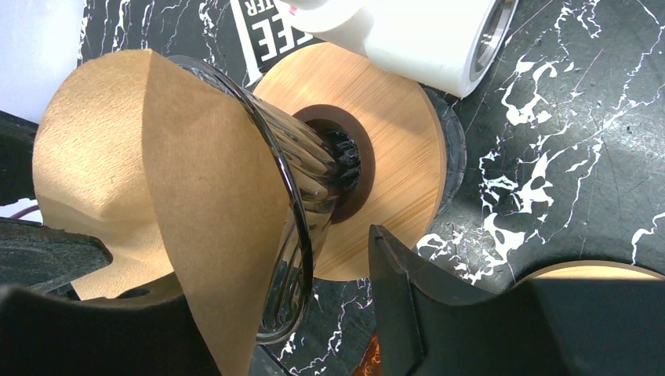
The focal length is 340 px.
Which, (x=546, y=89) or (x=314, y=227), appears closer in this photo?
(x=314, y=227)

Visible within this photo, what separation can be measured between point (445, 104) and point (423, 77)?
149mm

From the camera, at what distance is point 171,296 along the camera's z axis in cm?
6.9

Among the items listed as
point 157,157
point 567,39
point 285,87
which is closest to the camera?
point 157,157

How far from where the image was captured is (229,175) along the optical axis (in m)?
0.090

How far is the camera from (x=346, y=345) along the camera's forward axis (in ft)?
1.016

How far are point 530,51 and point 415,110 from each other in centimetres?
12.1

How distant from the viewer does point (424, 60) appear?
8.6cm

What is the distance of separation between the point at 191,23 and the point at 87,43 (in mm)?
237

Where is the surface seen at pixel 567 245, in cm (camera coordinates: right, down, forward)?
(14.7, 3.4, 21.1)

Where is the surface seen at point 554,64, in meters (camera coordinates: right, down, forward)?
(0.134, -0.077, 0.204)

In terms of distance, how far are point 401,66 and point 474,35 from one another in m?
0.019

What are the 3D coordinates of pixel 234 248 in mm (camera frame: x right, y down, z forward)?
(-26, 15, 88)

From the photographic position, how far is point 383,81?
0.493 feet

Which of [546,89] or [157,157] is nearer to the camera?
[157,157]

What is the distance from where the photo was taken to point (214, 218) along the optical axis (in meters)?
0.084

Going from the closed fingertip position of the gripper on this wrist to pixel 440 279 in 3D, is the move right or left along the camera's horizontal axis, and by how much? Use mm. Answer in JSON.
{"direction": "right", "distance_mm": 35}

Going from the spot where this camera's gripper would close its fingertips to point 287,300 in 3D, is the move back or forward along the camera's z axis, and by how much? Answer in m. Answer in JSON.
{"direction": "back", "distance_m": 0.024}

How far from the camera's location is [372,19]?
0.081 m

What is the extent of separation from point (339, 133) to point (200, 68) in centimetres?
7.2

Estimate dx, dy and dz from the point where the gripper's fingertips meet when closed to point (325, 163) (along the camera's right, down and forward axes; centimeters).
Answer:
(0.5, -3.0, 0.2)

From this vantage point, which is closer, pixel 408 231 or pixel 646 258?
pixel 408 231

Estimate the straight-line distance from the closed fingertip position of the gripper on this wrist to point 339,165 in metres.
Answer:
0.036

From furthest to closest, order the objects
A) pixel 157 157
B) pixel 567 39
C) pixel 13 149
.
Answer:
1. pixel 567 39
2. pixel 13 149
3. pixel 157 157

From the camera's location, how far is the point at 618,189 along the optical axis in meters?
0.195

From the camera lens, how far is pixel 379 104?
15.2 cm

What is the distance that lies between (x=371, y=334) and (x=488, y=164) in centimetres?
17.2
